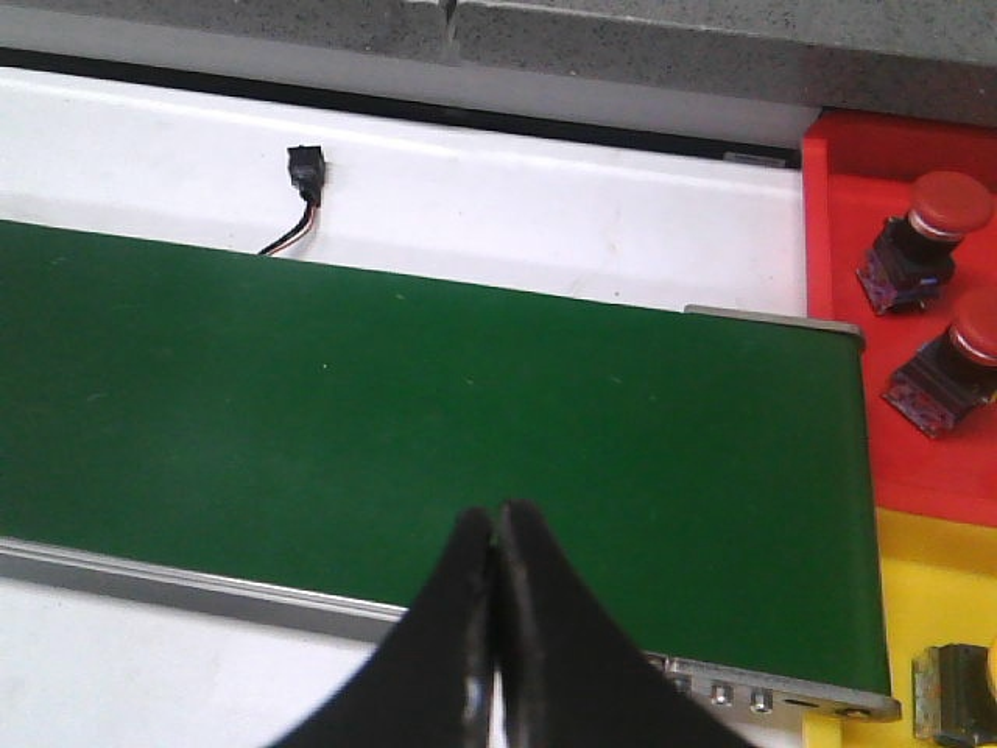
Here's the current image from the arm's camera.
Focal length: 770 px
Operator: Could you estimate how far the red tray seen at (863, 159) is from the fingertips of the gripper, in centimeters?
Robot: 43.4
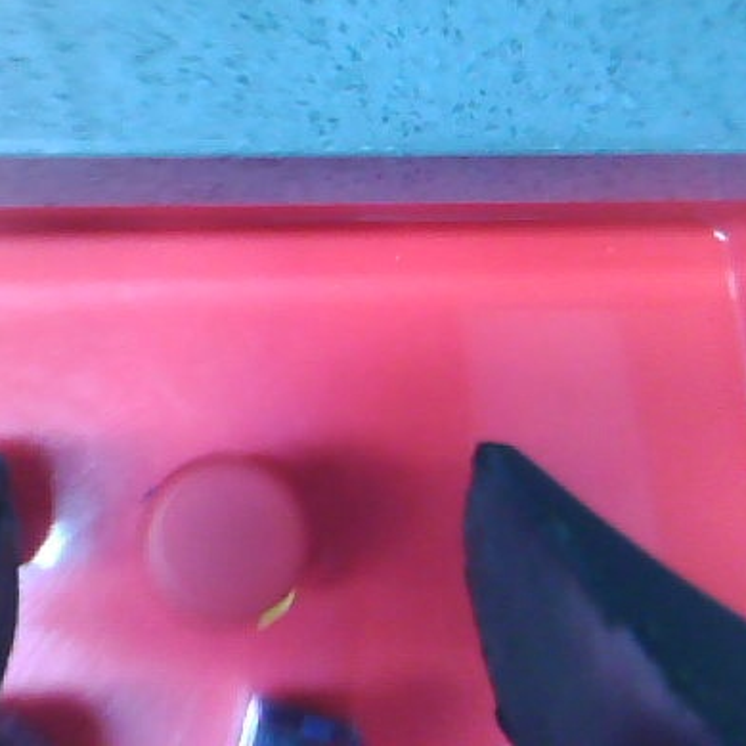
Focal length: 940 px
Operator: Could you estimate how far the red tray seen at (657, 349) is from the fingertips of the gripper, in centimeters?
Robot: 23.4
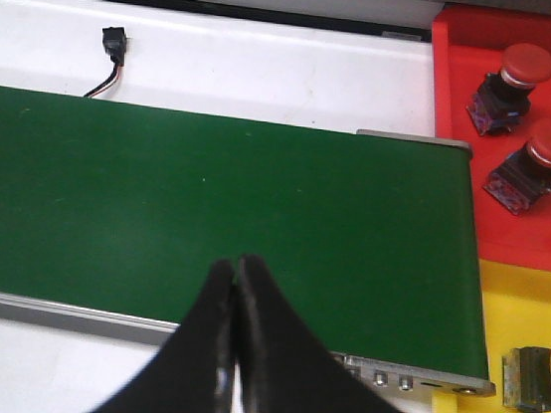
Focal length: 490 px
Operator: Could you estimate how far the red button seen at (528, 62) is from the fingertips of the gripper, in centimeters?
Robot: 33.9
